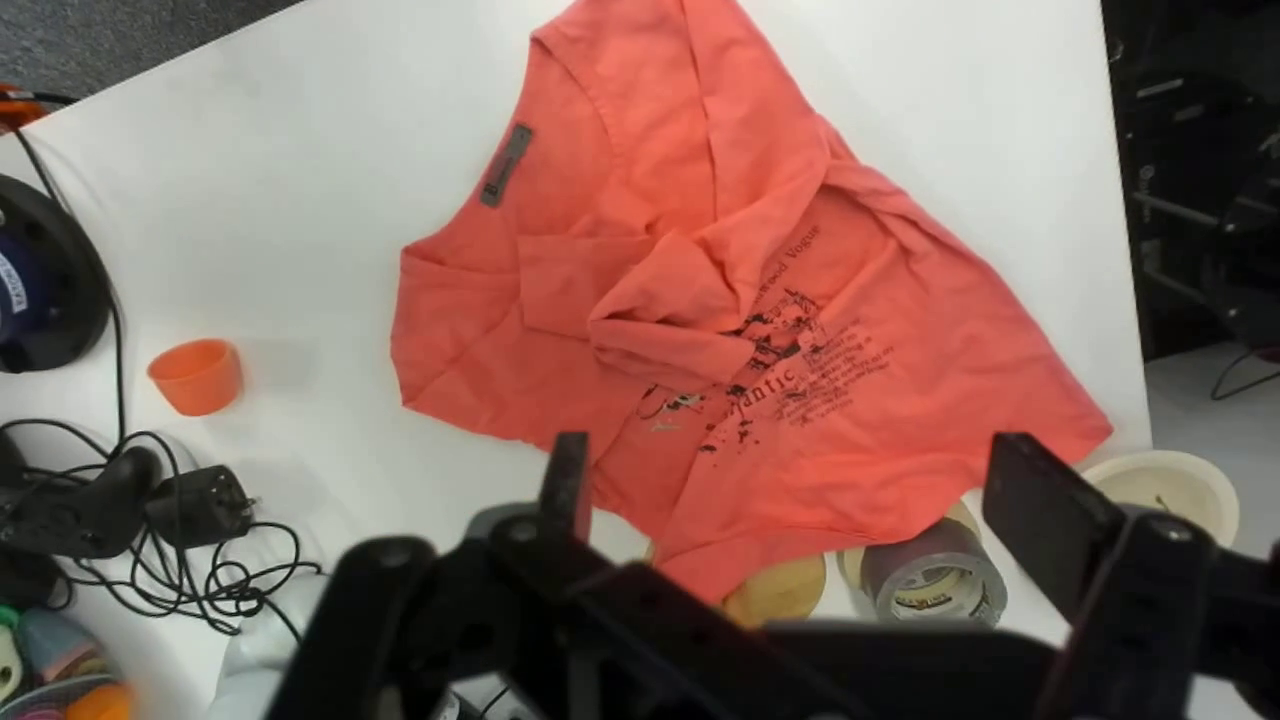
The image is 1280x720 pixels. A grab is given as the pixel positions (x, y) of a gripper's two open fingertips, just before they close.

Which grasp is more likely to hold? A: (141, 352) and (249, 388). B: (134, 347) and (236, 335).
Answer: A

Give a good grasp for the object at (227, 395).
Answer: [[192, 336], [217, 429]]

